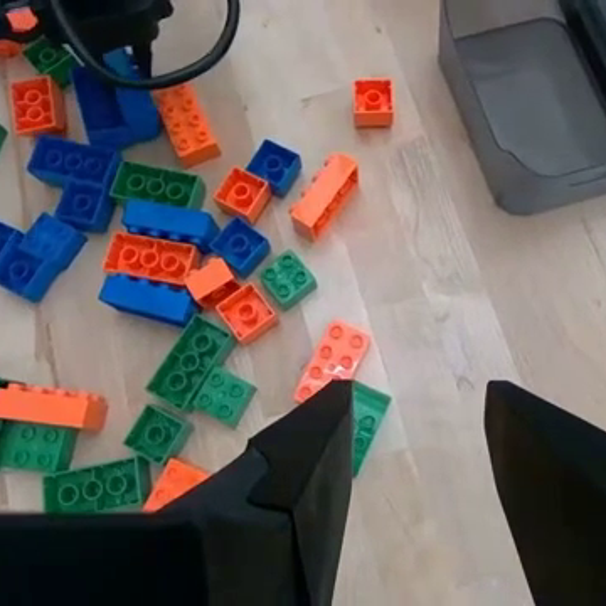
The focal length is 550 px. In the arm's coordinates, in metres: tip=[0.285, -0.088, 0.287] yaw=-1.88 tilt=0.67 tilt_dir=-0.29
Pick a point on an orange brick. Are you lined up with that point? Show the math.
Orange brick: at (32, 404)
Spot straight below the gripper: (397, 456)
Gap right in the picture ≈ -0.247 m
Gap up in the picture ≈ 0.031 m
Picture right, in the arm's axes = (cos(yaw), sin(yaw)) = (cos(-1.88), sin(-1.88)) = (-0.304, -0.953)
Picture up, in the arm's axes = (-sin(yaw), cos(yaw)) = (0.953, -0.304)
Move = gap right × picture right + gap up × picture up = -0.247 × (-0.304, -0.953) + 0.031 × (0.953, -0.304) = (0.105, 0.226) m
Target = tip + move = (0.285, -0.088) + (0.105, 0.226) = (0.390, 0.138) m
Length of the move = √(0.105² + 0.226²) = 0.249 m
Lined up (within 0.02 m)? 0.249 ≥ 0.02, so no
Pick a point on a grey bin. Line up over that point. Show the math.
Grey bin: at (579, 108)
Spot straight below the gripper: (397, 456)
Gap right in the picture ≈ 0.161 m
Gap up in the picture ≈ 0.289 m
Picture right, in the arm's axes = (cos(yaw), sin(yaw)) = (cos(-1.88), sin(-1.88)) = (-0.304, -0.953)
Picture up, in the arm's axes = (-sin(yaw), cos(yaw)) = (0.953, -0.304)
Move = gap right × picture right + gap up × picture up = 0.161 × (-0.304, -0.953) + 0.289 × (0.953, -0.304) = (0.226, -0.241) m
Target = tip + move = (0.285, -0.088) + (0.226, -0.241) = (0.511, -0.329) m
Length of the move = √(0.226² + (-0.241)²) = 0.330 m
Lined up already (within 0.02 m)? 0.330 ≥ 0.02, so no
